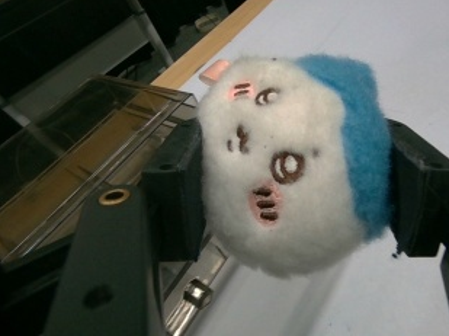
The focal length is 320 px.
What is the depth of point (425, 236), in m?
0.078
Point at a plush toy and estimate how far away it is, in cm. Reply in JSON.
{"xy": [294, 173], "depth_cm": 7.4}
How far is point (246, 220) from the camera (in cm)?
7.7
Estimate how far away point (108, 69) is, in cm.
155.6
